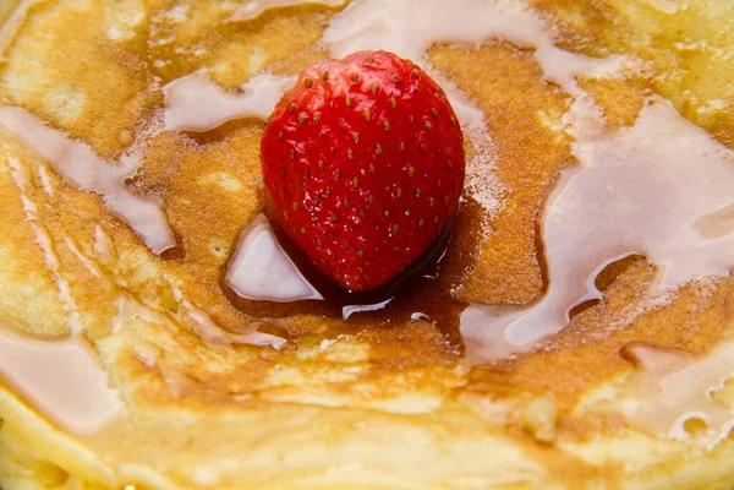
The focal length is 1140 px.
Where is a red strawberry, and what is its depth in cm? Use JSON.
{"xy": [363, 167], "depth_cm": 14.6}
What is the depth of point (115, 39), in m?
0.180
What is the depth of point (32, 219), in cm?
15.2
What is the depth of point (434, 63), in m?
0.183
